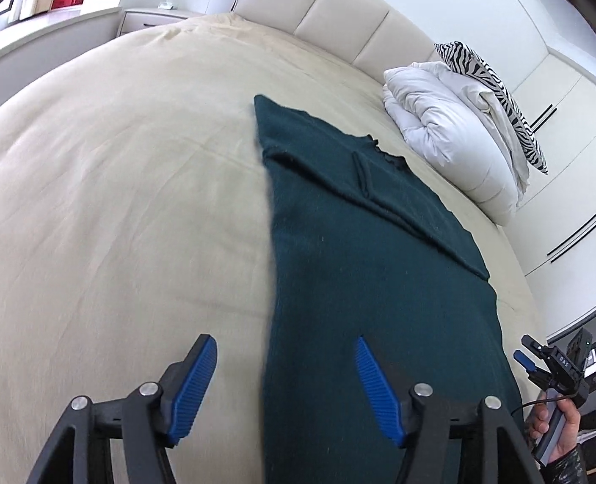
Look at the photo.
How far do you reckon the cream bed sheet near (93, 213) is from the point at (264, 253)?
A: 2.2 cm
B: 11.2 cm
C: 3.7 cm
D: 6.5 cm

B

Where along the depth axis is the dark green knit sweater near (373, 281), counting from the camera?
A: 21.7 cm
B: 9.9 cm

A

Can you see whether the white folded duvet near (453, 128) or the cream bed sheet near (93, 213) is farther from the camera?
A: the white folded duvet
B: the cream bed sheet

A

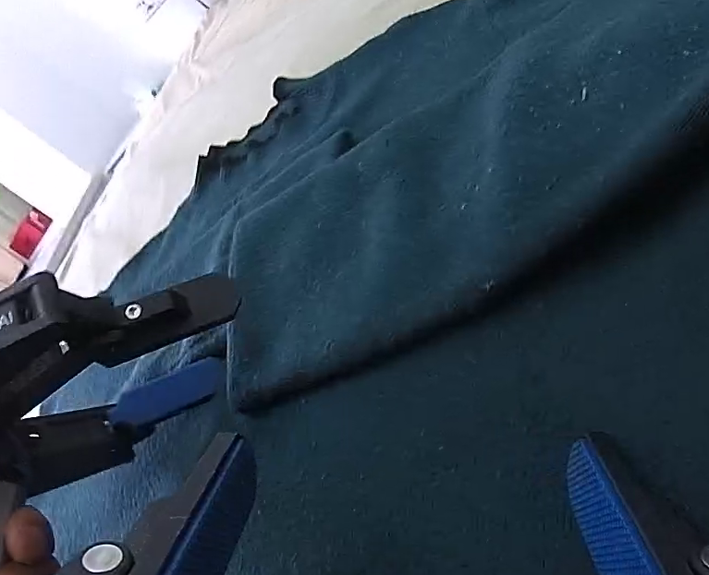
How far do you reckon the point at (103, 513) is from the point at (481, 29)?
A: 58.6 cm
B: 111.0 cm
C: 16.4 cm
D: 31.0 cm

D

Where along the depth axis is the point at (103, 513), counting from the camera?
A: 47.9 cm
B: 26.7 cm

B

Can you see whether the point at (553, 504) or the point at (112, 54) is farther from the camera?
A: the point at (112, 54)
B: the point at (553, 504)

A

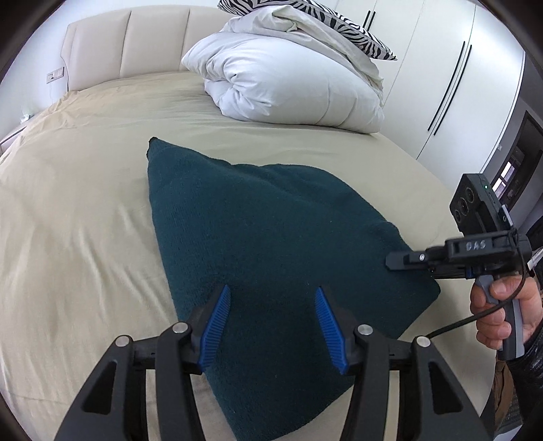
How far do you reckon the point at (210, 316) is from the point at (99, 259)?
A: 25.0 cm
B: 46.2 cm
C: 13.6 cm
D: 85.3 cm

C

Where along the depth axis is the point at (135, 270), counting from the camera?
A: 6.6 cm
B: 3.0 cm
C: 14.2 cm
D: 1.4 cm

C

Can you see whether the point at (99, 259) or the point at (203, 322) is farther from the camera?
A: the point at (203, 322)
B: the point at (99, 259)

B

